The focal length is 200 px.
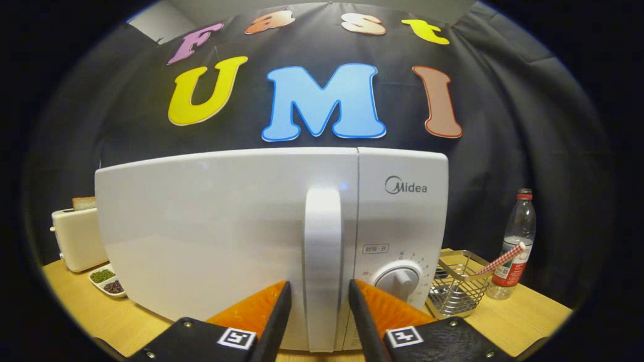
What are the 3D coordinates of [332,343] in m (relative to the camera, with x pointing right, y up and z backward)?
(0.008, -0.140, -0.104)

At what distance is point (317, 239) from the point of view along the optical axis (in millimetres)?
99

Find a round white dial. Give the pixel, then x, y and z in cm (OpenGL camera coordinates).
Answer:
(397, 279), at (5.6, -8.1, -12.3)

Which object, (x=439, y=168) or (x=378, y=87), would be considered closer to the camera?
(x=439, y=168)

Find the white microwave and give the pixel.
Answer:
(199, 238)

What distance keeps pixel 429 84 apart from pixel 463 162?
30.7cm

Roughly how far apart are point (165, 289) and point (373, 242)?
0.209 m

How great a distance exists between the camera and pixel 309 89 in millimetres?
526

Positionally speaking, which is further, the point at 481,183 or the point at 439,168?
the point at 481,183

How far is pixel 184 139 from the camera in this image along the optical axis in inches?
20.99

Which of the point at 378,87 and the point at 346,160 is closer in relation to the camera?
the point at 346,160

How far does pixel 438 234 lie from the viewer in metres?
0.131

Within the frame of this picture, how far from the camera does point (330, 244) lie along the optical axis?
98 millimetres

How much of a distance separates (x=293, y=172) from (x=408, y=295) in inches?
5.43

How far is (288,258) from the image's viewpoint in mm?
127

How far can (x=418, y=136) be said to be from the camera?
1.666 ft

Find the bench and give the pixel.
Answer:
(538, 321)

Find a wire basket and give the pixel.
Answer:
(459, 281)

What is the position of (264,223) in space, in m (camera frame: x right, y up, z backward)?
(-0.039, -0.031, -0.127)

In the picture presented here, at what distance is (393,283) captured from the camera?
125 mm

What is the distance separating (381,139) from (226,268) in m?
0.488

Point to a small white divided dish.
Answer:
(106,277)

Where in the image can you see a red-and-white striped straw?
[501, 259]
